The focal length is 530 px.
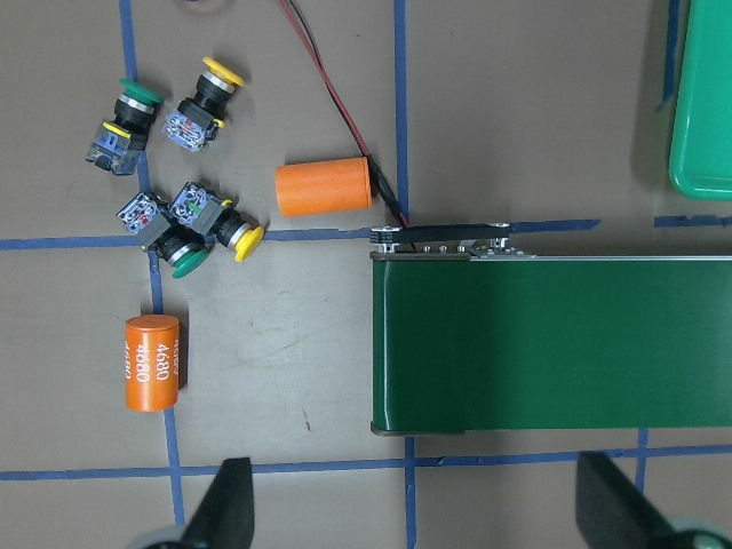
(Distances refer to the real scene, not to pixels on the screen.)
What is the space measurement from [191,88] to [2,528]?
1.627ft

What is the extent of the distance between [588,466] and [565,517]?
49.5cm

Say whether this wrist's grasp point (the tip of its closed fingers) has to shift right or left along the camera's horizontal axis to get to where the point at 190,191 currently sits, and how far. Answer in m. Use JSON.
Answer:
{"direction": "left", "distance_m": 0.171}

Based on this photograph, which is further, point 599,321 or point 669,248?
point 669,248

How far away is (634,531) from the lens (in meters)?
0.112

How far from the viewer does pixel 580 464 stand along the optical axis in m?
0.142

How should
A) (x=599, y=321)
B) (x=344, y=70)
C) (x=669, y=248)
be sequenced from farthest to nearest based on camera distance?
(x=669, y=248) → (x=344, y=70) → (x=599, y=321)

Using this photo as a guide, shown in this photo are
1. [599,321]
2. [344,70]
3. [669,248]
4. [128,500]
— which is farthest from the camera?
[128,500]

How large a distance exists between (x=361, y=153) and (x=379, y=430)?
0.250 metres

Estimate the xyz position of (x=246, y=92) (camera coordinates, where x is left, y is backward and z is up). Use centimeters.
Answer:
(11.1, -48.1, 16.7)

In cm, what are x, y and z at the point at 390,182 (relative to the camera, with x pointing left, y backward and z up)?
(-2.0, -49.4, 8.8)

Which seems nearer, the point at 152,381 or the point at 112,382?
the point at 152,381

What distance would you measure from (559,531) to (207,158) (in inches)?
20.61

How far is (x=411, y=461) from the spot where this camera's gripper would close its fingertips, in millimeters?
409

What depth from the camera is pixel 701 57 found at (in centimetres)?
47.4

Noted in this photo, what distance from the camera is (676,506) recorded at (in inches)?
21.99

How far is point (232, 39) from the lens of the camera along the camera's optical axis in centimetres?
47.1

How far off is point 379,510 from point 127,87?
0.471 meters

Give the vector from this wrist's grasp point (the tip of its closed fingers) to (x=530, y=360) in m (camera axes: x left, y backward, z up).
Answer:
(-0.124, -0.290, -0.014)

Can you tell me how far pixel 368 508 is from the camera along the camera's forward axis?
555 mm

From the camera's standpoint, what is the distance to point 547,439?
1.780 feet

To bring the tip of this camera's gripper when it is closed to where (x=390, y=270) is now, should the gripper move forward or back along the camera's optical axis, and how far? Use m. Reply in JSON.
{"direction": "forward", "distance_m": 0.275}

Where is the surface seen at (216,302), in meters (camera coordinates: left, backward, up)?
(0.148, -0.517, -0.025)

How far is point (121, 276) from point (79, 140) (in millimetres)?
131

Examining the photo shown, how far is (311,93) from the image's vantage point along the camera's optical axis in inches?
18.91

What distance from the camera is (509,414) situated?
18.00 inches
